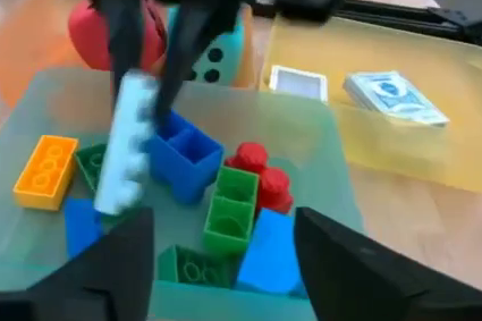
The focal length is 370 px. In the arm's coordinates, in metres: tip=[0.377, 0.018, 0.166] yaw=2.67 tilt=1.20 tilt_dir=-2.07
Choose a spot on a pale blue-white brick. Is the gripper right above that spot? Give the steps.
Pale blue-white brick: at (121, 148)
Where the gripper would land: below the picture
Error right in the picture ≈ -0.041 m
Error up in the picture ≈ 0.054 m
Picture right, in the arm's axes = (cos(yaw), sin(yaw)) = (cos(2.67), sin(2.67)) = (-0.891, 0.454)
Picture up, in the arm's axes = (-sin(yaw), cos(yaw)) = (-0.454, -0.891)
Move = error right × picture right + error up × picture up = -0.041 × (-0.891, 0.454) + 0.054 × (-0.454, -0.891) = (0.012, -0.067) m
Target = tip + move = (0.377, 0.018) + (0.012, -0.067) = (0.389, -0.049) m
Distance to move = √(0.012² + (-0.067)²) = 0.068 m
Lined up (within 0.02 m)? 0.068 ≥ 0.02, so no
